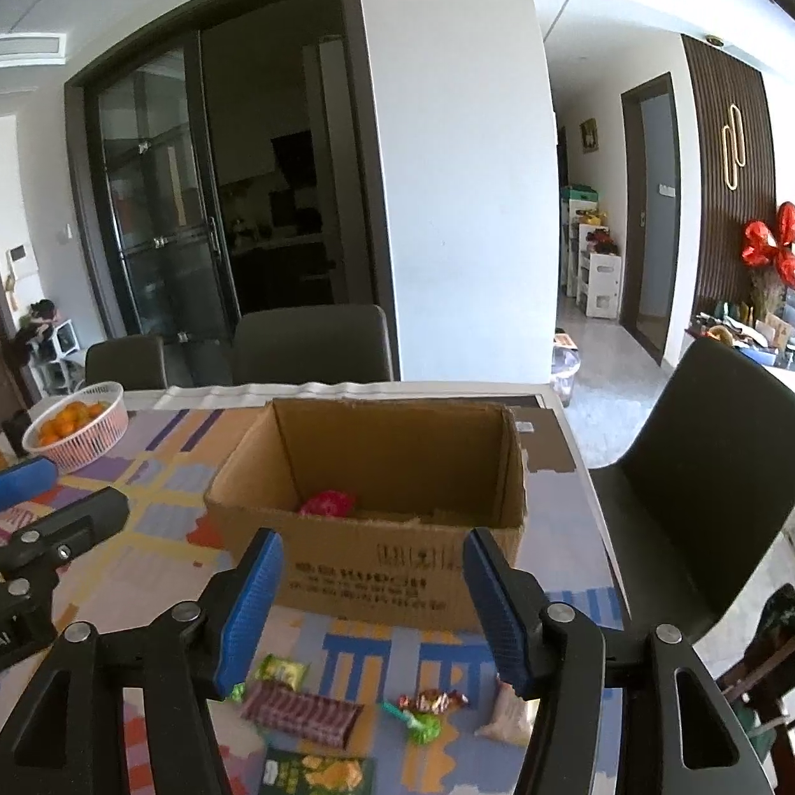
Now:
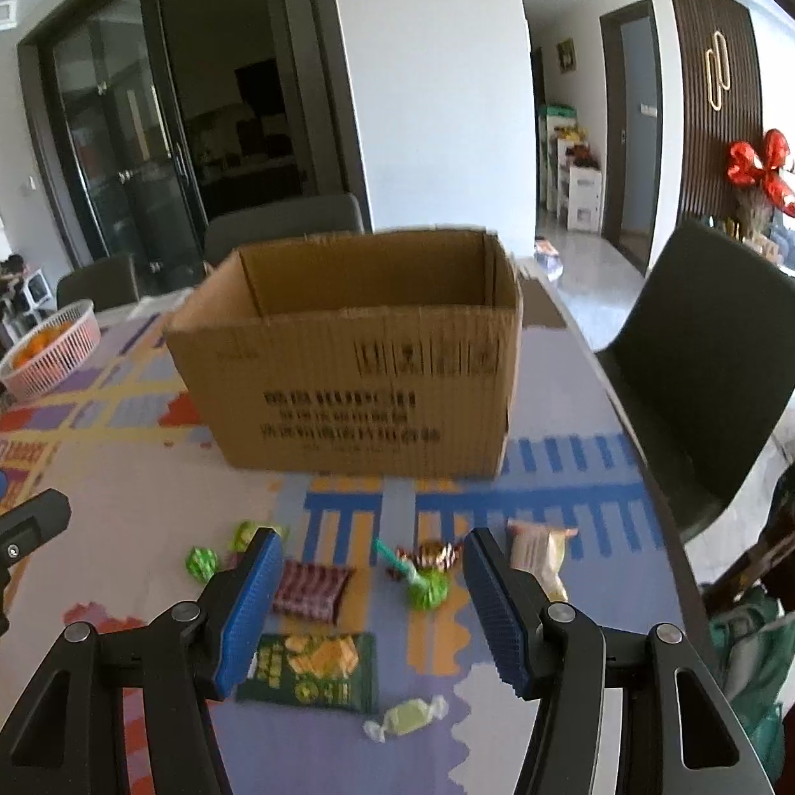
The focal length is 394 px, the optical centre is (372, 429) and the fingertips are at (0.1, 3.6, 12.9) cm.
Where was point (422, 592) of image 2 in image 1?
[418, 732]
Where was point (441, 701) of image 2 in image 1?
out of view
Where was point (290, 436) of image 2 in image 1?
[314, 591]
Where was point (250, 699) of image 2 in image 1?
out of view
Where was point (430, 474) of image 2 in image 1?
[435, 627]
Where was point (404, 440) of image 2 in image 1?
[414, 606]
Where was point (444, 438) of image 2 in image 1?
[449, 607]
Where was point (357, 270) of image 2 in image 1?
[382, 435]
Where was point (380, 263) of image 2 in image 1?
[405, 437]
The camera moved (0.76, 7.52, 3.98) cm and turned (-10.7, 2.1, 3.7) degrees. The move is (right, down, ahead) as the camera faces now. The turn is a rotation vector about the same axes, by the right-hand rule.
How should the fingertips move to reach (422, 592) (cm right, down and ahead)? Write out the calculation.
Match in image 1: (418, 732)
Lens distortion: too large to triangulate
Estimated depth ~ 21.9 cm
Right of the camera ~ 3.0 cm
Down from the camera ~ 9.7 cm
Offset = (right, down, depth) - fingertips = (3.0, 9.7, 21.9) - (0.1, 3.6, 12.9) = (2.9, 6.1, 9.0) cm
Between the fingers? no
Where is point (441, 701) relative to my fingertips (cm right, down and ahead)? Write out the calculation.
Match in image 1: out of view, so can't triangulate
Estimated depth ~ 18.0 cm
Right of the camera ~ 3.8 cm
Down from the camera ~ 15.2 cm
Offset = (right, down, depth) - fingertips = (3.8, 15.2, 18.0) - (0.1, 3.6, 12.9) = (3.7, 11.6, 5.1) cm
Between the fingers? no
